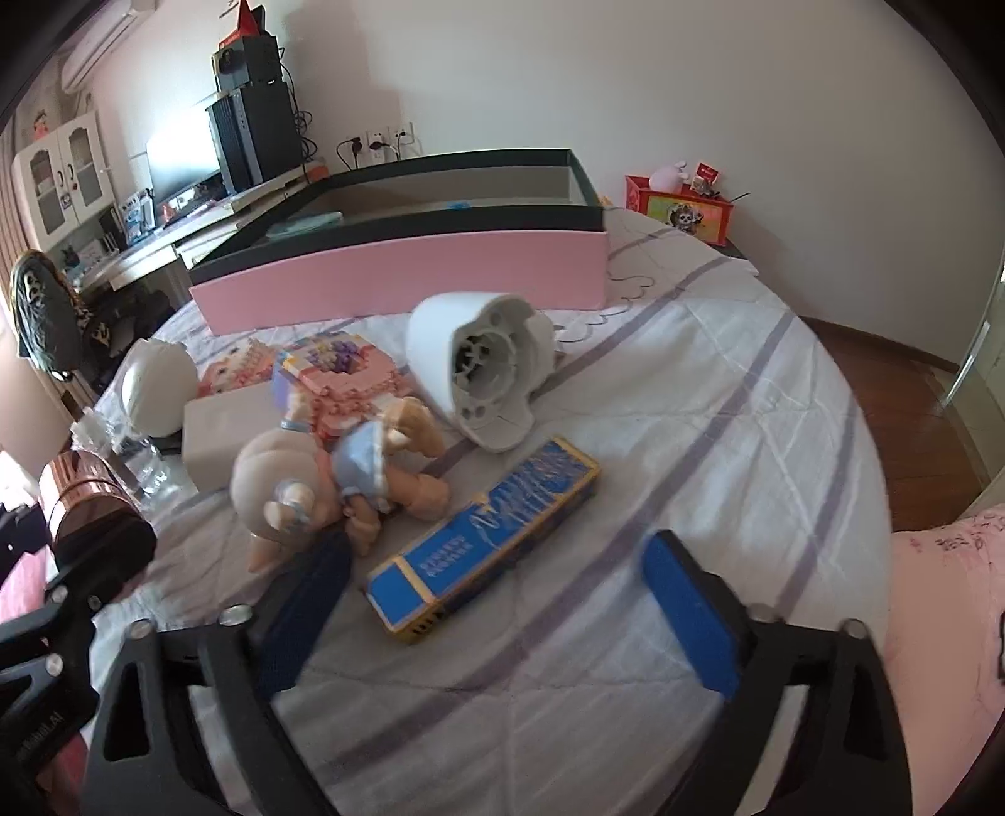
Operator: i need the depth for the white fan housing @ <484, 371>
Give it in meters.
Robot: 0.14 m
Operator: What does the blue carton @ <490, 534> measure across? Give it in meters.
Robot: 0.02 m
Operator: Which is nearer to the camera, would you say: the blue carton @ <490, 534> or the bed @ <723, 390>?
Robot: the blue carton
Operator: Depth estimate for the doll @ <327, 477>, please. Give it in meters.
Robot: 0.11 m
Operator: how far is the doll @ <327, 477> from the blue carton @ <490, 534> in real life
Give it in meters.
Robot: 0.05 m
